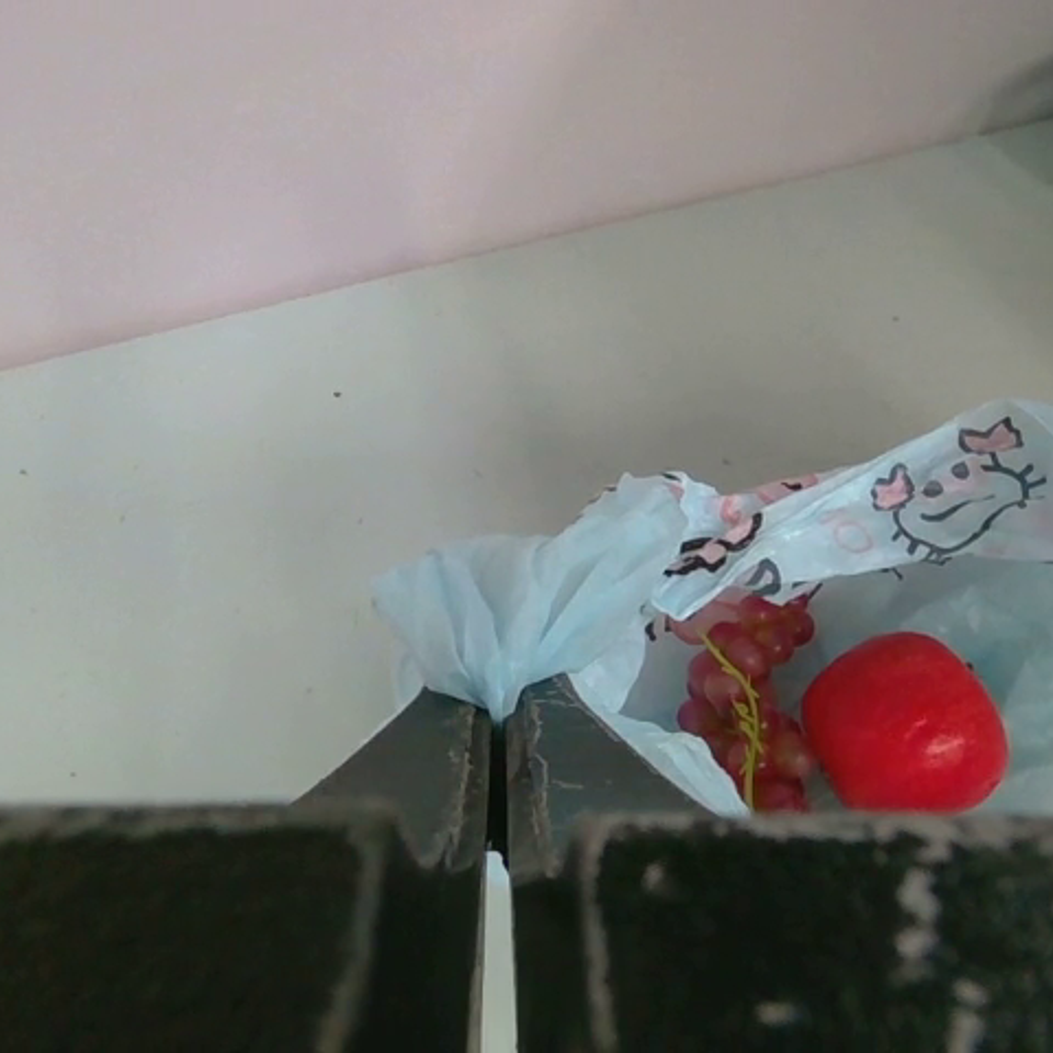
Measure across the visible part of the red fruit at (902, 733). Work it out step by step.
Physical size ≈ 6.8 cm
Endpoints: (830, 778), (981, 685)
Apparent size = √((981 - 830)² + (778 - 685)²) = 177 px
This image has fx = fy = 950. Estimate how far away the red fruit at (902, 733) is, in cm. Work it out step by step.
Depth = focal length × physical size / apparent size = 950 × 6.8 / 177 = 36.5 cm
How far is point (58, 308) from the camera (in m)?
0.655
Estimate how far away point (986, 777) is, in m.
0.362
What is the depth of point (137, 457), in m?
0.606
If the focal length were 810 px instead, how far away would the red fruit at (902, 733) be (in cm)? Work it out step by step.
Depth = focal length × physical size / apparent size = 810 × 6.8 / 177 = 31.1 cm
